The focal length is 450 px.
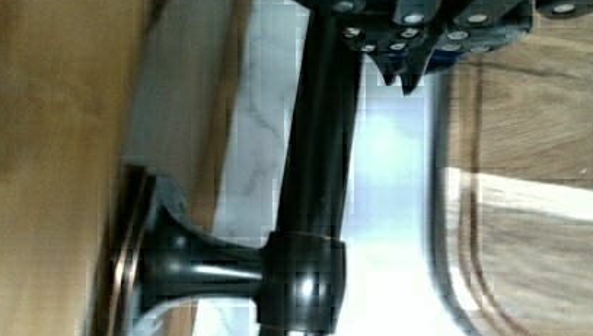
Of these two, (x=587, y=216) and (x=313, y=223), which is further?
(x=587, y=216)

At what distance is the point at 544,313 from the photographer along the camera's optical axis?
0.655 ft

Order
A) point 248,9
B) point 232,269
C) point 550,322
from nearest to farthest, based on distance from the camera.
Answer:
point 232,269
point 550,322
point 248,9

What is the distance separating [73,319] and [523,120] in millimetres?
208

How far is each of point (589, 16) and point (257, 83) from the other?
0.584ft

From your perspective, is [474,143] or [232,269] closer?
[232,269]

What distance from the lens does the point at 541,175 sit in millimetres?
212

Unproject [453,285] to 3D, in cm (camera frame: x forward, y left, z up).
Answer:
(20.2, -7.1, -5.3)

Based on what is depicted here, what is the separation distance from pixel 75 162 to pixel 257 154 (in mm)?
131

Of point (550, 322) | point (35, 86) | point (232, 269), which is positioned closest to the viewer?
point (35, 86)

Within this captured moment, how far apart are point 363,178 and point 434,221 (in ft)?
0.130

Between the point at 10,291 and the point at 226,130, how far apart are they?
0.142m

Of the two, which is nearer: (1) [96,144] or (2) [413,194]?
(1) [96,144]

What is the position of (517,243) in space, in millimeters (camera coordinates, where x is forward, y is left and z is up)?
(205, -102, -35)

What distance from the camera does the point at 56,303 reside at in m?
0.088

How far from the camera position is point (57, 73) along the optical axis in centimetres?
9.2

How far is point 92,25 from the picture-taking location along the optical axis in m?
0.095

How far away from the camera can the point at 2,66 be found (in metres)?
0.089

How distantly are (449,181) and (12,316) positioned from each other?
6.97 inches

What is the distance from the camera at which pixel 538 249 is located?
205 mm

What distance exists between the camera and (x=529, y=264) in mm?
203

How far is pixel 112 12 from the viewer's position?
0.096 metres

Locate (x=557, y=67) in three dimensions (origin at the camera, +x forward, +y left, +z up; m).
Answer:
(0.224, -0.132, 0.051)
